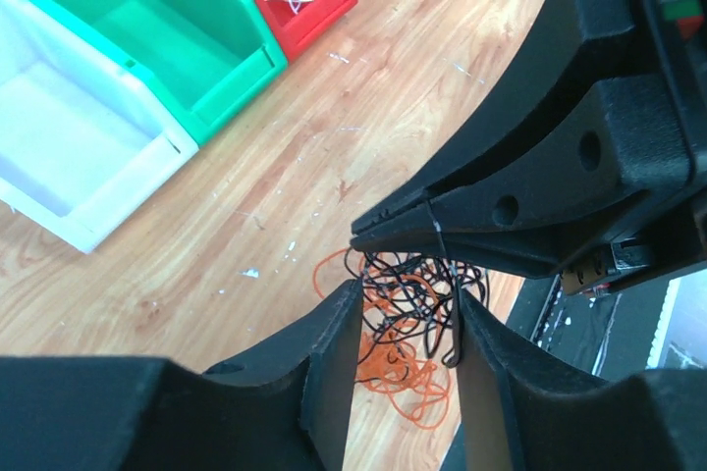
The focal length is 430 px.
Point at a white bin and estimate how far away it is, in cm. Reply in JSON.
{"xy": [86, 142], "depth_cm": 36.5}
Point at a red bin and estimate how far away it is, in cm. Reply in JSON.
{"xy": [298, 28], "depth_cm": 40.8}
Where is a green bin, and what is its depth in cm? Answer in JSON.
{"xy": [196, 46], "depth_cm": 42.0}
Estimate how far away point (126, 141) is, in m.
0.373
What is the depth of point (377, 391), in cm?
36.2
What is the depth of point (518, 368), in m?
0.077
